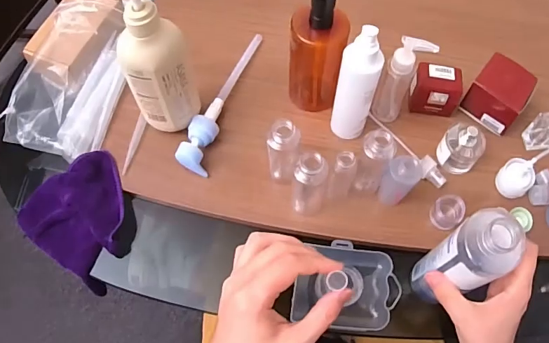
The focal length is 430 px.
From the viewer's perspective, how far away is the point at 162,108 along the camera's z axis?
496 millimetres

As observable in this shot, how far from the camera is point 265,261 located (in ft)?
1.075

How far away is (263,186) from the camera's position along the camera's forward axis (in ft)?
1.728

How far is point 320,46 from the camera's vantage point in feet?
1.621

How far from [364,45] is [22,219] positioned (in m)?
0.495

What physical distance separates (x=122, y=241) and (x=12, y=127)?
230 millimetres

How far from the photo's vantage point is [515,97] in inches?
20.29

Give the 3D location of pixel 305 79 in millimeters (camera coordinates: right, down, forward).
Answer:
(40, -121, 559)

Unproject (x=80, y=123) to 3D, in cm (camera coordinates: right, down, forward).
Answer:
(-26.7, -5.2, 54.3)

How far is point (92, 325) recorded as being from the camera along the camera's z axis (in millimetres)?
1006

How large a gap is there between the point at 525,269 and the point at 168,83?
0.415 meters

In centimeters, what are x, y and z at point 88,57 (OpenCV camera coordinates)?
(-28.3, -15.4, 58.5)

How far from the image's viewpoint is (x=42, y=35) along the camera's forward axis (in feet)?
1.860

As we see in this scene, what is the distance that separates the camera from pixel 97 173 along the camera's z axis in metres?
0.522

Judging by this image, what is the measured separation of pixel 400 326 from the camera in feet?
1.789
